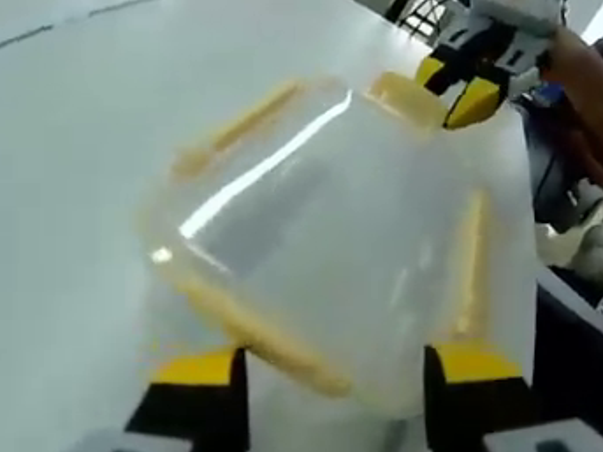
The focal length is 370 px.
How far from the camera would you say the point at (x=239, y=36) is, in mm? 410
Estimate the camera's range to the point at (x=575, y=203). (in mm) 1123
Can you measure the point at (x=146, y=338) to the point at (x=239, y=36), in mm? 373
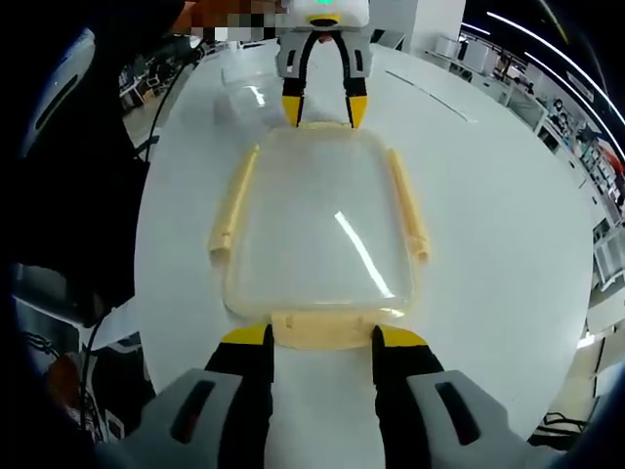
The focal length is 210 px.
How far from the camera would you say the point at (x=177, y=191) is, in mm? 185
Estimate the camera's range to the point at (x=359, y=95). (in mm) 187
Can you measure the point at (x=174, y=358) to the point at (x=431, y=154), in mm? 341
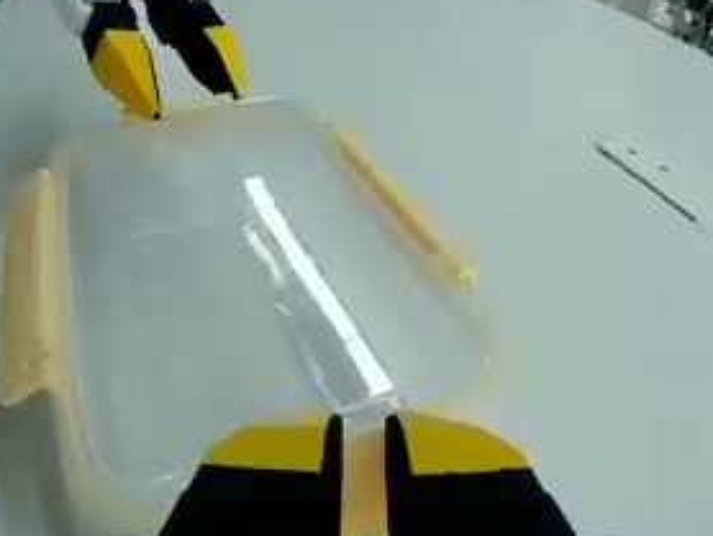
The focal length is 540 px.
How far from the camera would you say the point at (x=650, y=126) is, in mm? 520
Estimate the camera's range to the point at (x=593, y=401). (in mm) 253
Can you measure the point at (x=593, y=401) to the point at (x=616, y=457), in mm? 35
